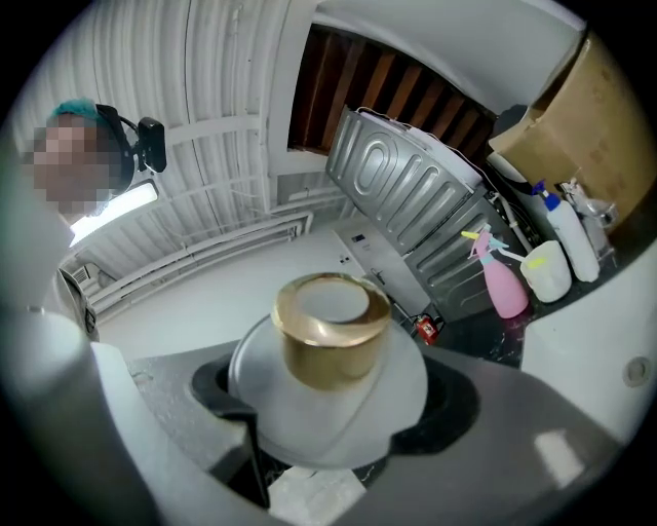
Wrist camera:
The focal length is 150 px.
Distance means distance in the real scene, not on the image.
* **the spot at (472, 222)–the spot at (333, 119) distance:** 5 feet
* **camera range to the spot at (209, 333):** 5 feet
* **the spot at (389, 264) → the spot at (295, 168) length:** 7 feet
* **foreground pick, the spot at (389, 264) vs the spot at (280, 282):** the spot at (280, 282)
* **the spot at (257, 127) to the spot at (280, 282) dist:** 6 feet
* **foreground pick, the spot at (333, 119) vs the spot at (295, 168):** the spot at (333, 119)
